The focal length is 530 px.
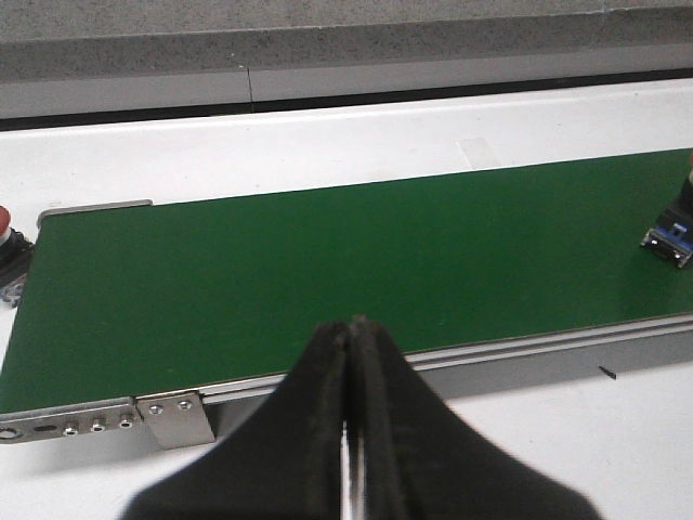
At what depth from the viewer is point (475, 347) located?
0.32 m

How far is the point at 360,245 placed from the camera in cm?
36.8

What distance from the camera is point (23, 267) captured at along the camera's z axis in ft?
1.31

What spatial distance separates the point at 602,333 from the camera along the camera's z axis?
33.1 cm

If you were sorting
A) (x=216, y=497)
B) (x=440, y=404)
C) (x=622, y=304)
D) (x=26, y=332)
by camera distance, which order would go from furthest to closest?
(x=622, y=304)
(x=26, y=332)
(x=440, y=404)
(x=216, y=497)

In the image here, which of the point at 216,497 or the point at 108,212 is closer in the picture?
the point at 216,497

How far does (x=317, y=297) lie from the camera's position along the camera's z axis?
0.34m

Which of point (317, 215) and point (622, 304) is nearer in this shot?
point (622, 304)

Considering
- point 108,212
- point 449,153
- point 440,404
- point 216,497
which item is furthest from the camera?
point 449,153

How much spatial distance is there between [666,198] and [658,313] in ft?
0.37

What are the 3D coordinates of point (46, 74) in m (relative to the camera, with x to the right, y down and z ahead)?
(-0.286, -0.153, 0.508)

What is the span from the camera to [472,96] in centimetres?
60.8

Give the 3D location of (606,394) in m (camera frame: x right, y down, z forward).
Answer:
(0.180, 0.110, 0.372)

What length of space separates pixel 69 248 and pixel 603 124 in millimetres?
530

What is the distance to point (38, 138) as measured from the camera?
53.7cm

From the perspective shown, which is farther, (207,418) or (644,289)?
(644,289)

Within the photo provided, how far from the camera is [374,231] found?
0.38 m

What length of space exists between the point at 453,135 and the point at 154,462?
40.8 cm

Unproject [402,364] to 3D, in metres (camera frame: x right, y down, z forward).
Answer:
(0.010, 0.022, 0.092)

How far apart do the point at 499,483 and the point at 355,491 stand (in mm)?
45

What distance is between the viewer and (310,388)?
8.5cm

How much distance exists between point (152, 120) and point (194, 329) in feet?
1.06

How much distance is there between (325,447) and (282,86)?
534mm
